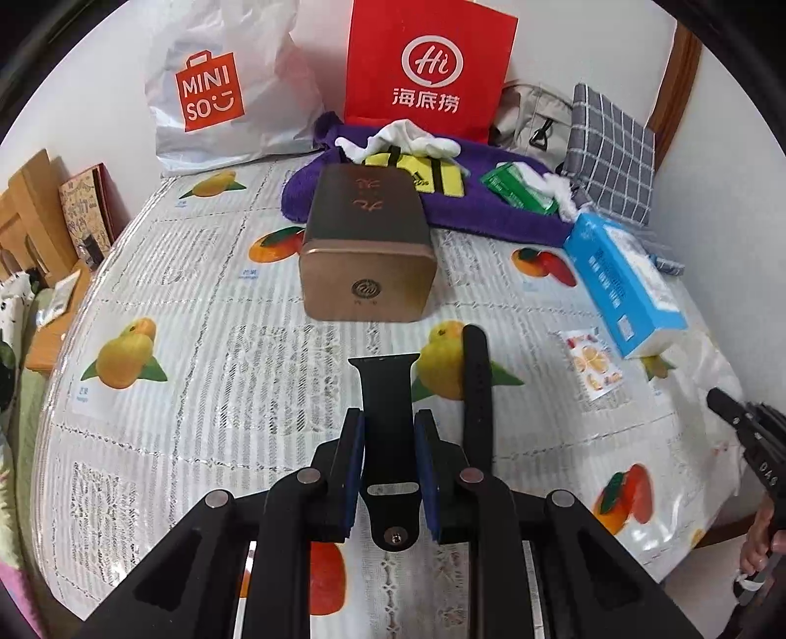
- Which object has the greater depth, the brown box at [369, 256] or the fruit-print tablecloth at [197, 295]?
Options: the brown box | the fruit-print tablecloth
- the fruit-print tablecloth
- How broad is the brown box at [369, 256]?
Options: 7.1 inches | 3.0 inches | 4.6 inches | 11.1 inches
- 3.0 inches
